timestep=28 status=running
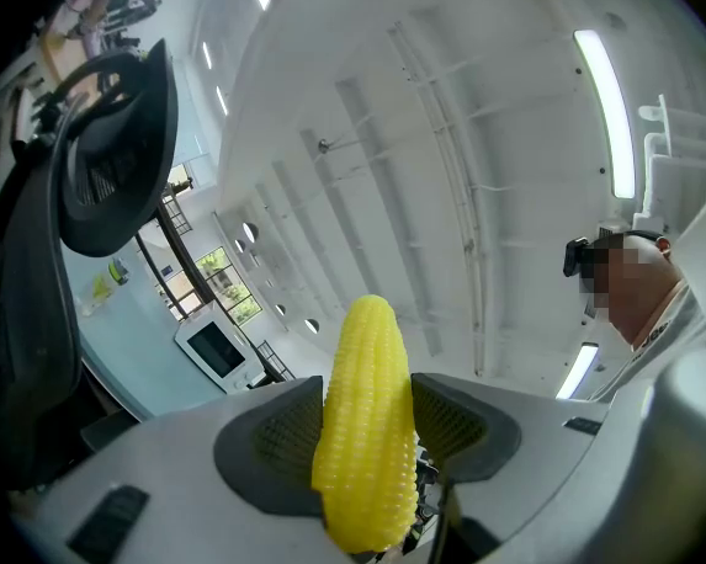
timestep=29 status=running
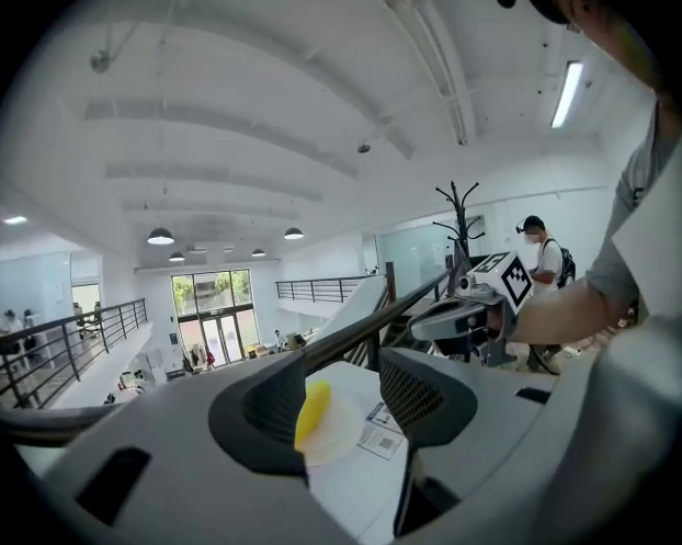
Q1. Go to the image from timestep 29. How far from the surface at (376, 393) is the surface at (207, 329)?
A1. about 8.08 m

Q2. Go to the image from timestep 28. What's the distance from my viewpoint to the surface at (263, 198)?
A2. about 5.42 m

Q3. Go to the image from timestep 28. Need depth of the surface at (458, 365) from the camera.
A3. about 3.63 m

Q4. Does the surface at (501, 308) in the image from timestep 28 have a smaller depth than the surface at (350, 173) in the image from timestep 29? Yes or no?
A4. yes

